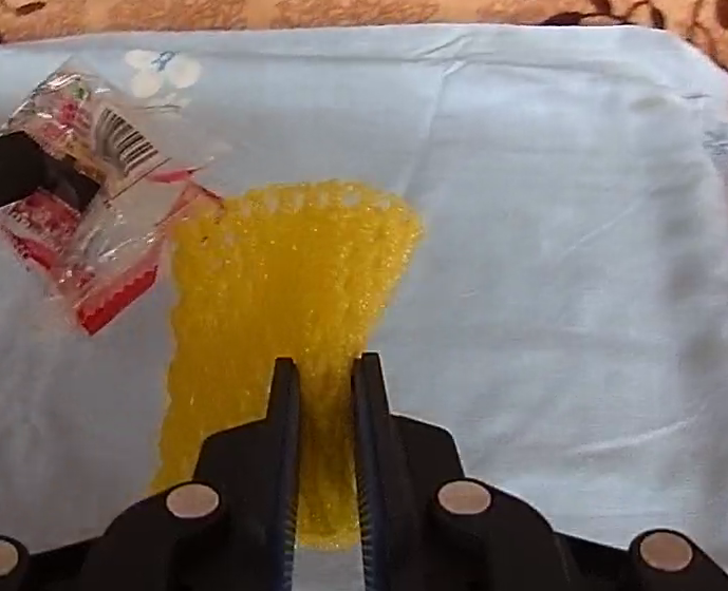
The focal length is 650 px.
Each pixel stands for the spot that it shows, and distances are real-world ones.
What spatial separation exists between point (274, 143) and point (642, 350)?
17.9 centimetres

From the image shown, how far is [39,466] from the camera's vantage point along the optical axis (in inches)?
7.51

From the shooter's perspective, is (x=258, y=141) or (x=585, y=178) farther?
(x=258, y=141)

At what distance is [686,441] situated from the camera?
0.580ft

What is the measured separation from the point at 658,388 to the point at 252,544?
156 mm

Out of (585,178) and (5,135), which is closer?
(5,135)

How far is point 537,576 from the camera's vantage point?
0.223ft

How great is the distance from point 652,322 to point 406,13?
0.247m

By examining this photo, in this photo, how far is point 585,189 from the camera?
24.8cm

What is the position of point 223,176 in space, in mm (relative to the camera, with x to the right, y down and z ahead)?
(-61, -51, 273)

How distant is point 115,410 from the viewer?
0.670ft

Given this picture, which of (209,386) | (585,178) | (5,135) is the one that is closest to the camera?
(209,386)

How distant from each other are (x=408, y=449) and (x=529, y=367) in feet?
0.382

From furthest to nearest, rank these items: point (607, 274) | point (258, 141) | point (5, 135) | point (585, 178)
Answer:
point (258, 141), point (585, 178), point (607, 274), point (5, 135)

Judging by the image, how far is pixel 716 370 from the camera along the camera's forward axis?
0.185 m

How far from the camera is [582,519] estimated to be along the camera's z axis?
16.9cm

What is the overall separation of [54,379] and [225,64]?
182mm

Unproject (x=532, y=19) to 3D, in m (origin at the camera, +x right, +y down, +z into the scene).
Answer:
(0.100, -0.158, 0.347)

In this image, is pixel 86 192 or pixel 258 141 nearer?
pixel 86 192

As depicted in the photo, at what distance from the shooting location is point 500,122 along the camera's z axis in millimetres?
276

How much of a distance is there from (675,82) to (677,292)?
0.412 feet

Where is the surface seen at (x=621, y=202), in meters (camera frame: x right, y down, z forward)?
(0.102, -0.035, 0.242)

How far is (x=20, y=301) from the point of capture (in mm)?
237
